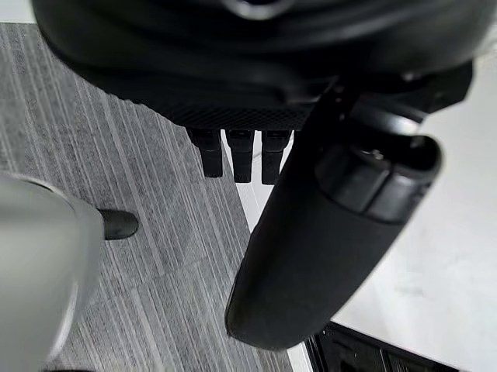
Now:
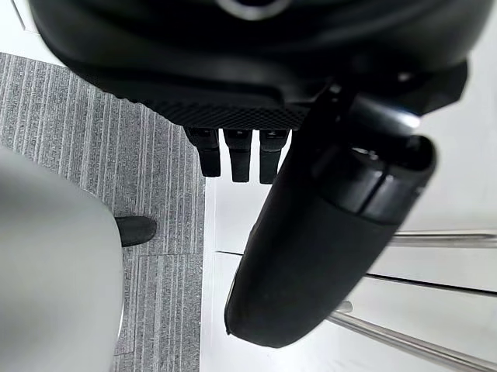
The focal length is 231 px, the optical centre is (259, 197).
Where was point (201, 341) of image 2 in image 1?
hidden
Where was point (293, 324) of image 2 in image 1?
on the gripper
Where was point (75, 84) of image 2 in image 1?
hidden
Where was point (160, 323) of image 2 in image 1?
[220, 230]
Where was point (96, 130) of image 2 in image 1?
hidden
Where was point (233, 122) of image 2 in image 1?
on the gripper
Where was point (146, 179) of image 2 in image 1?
hidden
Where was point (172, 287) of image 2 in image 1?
[219, 202]
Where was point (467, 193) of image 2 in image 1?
out of view
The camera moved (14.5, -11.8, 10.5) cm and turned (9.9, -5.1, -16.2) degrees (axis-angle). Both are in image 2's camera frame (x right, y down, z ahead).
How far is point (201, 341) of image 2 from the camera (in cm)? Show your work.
Match in image 1: hidden, so can't triangulate
Depth ≈ 59.0 cm
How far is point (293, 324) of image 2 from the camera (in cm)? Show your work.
Match in image 1: it moves with the camera, so can't triangulate
Depth ≈ 6.1 cm
